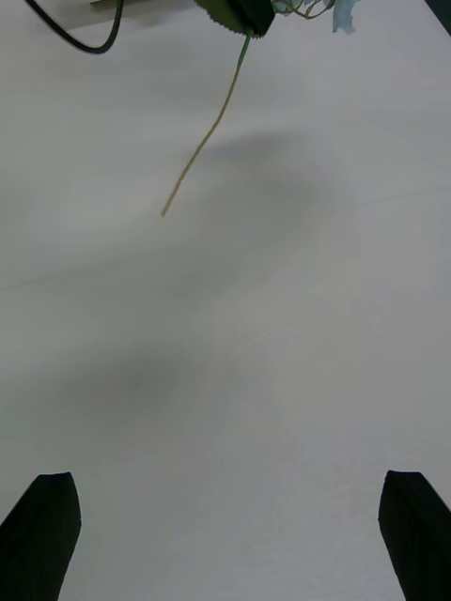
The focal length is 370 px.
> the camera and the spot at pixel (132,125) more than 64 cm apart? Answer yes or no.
no
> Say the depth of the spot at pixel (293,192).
roughly 42.7 cm
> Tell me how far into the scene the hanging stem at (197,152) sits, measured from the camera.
roughly 46.1 cm
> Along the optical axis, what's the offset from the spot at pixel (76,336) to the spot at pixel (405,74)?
roughly 10.6 cm
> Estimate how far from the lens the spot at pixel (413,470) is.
roughly 30.8 cm
